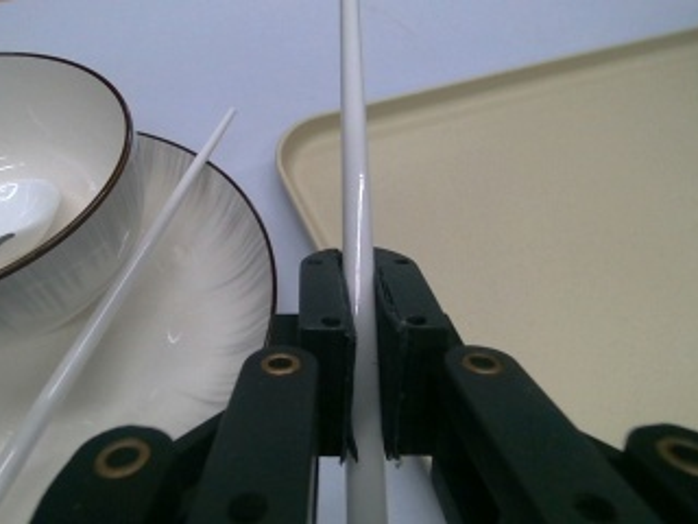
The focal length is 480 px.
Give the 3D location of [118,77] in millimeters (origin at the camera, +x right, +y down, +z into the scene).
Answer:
(-142, -113, 278)

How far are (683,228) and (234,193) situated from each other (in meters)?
0.22

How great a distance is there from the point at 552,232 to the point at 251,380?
20.4 centimetres

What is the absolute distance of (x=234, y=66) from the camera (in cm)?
29.4

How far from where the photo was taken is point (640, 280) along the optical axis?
0.22 m

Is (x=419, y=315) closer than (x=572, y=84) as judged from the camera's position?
Yes

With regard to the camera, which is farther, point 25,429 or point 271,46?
point 271,46

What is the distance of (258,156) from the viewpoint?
0.25m

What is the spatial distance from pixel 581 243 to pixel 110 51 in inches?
11.78

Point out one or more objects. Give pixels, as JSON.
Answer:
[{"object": "white chopstick", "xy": [352, 164]}]

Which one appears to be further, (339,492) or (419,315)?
(339,492)

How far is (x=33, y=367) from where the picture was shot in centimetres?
16.6

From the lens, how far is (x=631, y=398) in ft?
0.62

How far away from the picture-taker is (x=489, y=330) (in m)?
0.20

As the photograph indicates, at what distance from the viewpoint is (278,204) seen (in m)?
0.23

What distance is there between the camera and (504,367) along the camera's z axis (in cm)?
7.3

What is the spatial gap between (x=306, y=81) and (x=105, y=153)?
15.0cm

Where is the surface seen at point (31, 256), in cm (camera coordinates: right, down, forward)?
(-8.3, -0.1, 11.5)
